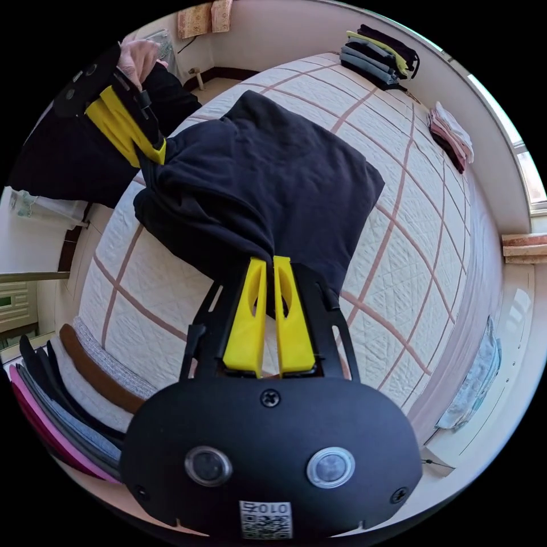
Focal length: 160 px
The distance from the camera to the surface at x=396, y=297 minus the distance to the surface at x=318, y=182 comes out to 4 centimeters.
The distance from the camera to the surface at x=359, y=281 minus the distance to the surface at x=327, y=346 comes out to 16 centimeters.
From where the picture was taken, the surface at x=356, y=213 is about 21 centimeters away.
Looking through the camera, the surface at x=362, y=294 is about 23 centimeters away.
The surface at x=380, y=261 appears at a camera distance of 23 centimeters.
